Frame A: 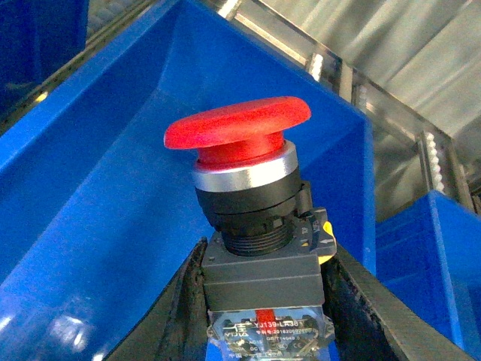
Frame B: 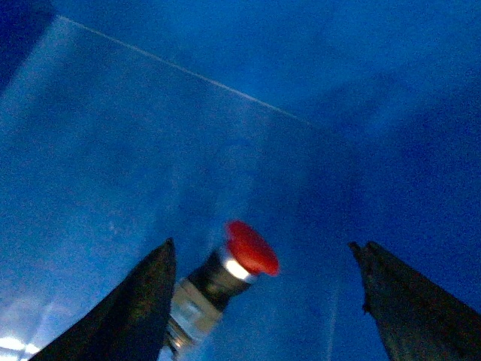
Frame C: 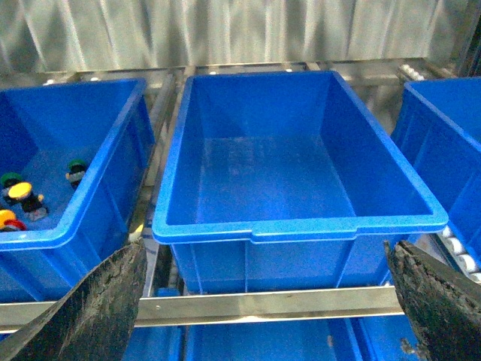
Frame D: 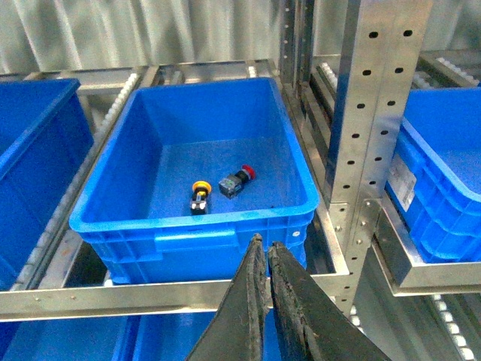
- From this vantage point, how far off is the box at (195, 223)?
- 14.5 in or so.
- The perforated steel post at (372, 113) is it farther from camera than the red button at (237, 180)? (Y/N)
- N
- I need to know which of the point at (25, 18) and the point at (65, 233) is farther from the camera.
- My answer is the point at (25, 18).
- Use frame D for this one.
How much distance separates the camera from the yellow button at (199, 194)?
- The camera is 23.9 in from the yellow button at (199, 194).
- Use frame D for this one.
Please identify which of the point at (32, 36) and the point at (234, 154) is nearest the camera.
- The point at (234, 154) is in front.
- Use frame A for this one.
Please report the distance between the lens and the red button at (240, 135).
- The camera is 2.8 in from the red button at (240, 135).
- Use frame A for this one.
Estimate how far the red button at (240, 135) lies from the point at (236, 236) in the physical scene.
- It's about 1.1 in.
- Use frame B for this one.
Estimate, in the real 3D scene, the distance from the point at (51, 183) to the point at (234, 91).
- Roughly 6.5 in.
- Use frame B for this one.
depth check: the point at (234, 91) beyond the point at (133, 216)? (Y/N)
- Y
